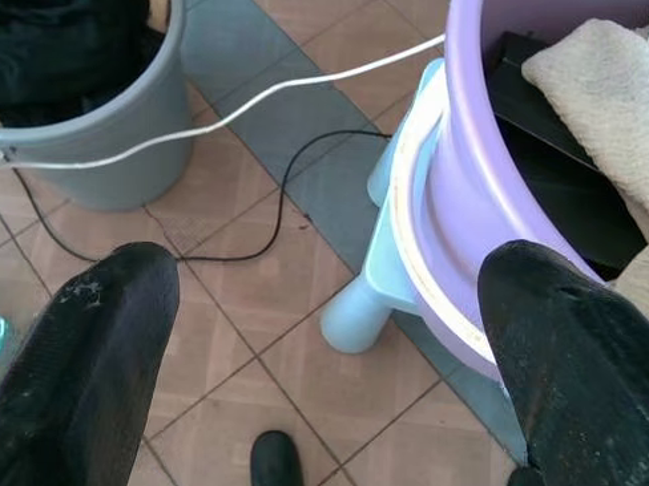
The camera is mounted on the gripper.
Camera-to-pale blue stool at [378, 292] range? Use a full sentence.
The range from the camera to the pale blue stool at [378, 292] is 53.3 centimetres.
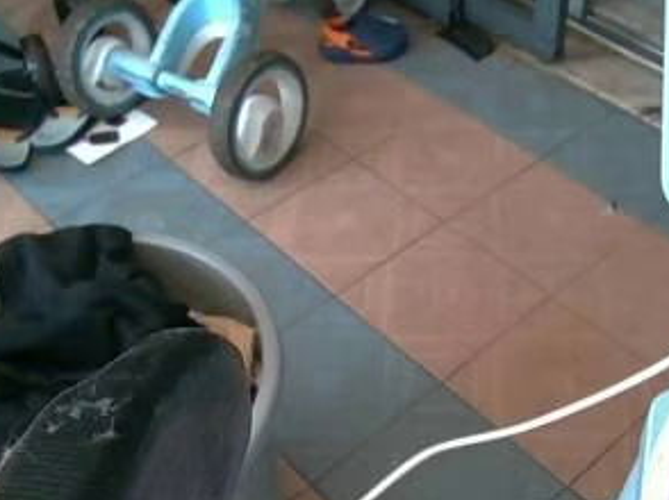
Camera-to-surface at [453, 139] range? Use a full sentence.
The range from the camera to the surface at [453, 139] is 127.6 centimetres.
